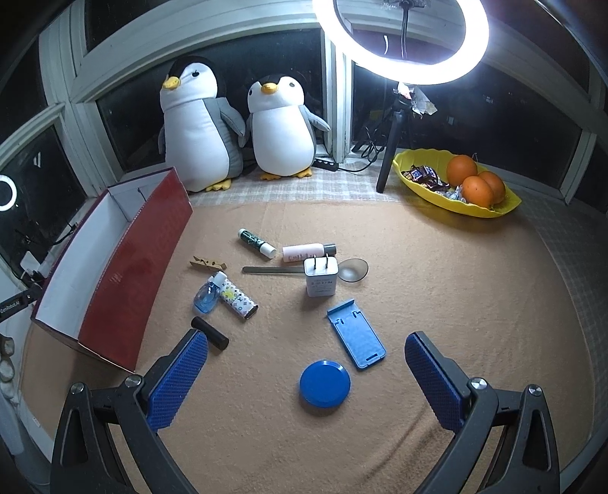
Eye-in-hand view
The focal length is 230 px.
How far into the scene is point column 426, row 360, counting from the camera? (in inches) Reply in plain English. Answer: The range from the camera to point column 426, row 360 is 3.3 inches.
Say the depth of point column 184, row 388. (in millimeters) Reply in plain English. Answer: Point column 184, row 388 lies at roughly 81 millimeters from the camera.
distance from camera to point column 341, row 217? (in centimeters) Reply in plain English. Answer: The range from the camera to point column 341, row 217 is 36.9 centimeters.
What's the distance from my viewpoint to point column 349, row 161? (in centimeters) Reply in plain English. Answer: The camera is separated from point column 349, row 161 by 49.1 centimeters.
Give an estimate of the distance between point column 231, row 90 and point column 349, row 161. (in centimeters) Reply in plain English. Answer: From point column 231, row 90 to point column 349, row 161 it is 31.9 centimeters.
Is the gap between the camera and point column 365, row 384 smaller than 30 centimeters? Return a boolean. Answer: True
